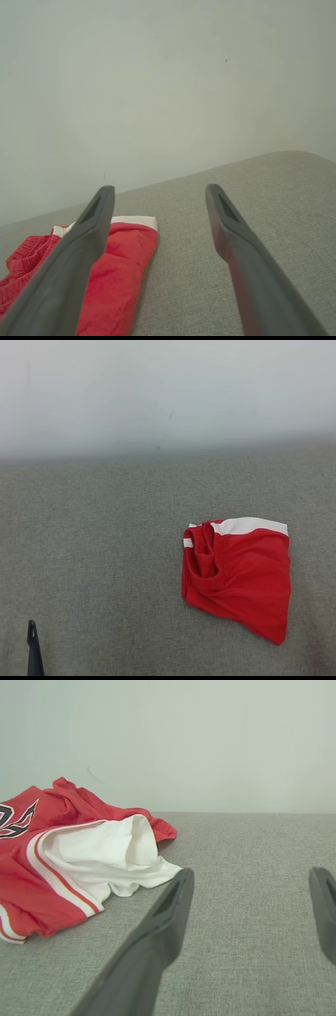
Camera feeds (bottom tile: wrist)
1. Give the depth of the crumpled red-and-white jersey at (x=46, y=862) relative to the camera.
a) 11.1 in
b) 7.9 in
a
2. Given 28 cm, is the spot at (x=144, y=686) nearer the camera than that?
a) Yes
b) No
b
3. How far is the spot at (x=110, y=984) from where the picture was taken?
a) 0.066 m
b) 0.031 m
a
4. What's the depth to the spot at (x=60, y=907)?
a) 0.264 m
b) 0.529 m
a
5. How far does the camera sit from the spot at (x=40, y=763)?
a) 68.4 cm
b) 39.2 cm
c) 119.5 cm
a
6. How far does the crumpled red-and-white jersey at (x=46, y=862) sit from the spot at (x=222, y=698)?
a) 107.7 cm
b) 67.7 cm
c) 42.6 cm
c
